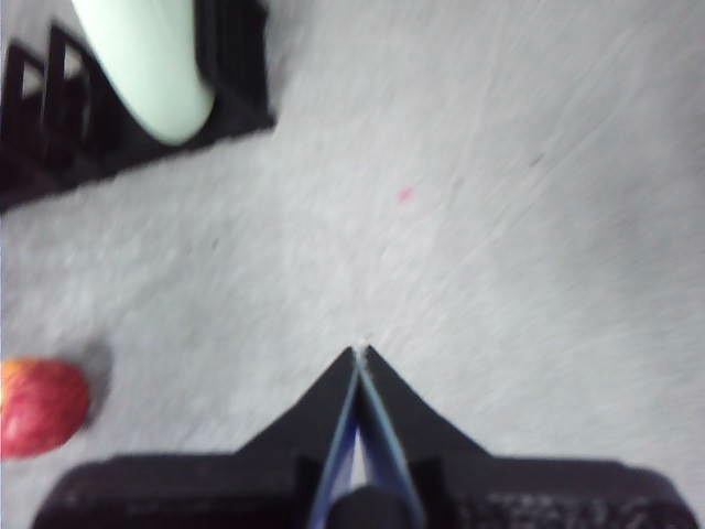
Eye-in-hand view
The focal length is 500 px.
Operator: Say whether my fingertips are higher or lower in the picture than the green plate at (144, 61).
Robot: Lower
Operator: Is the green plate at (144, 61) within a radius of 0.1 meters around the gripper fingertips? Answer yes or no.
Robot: No
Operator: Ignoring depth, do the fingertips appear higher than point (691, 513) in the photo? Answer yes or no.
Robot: Yes
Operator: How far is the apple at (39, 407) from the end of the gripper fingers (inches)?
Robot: 12.9 inches
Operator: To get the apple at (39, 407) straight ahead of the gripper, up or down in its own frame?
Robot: Down
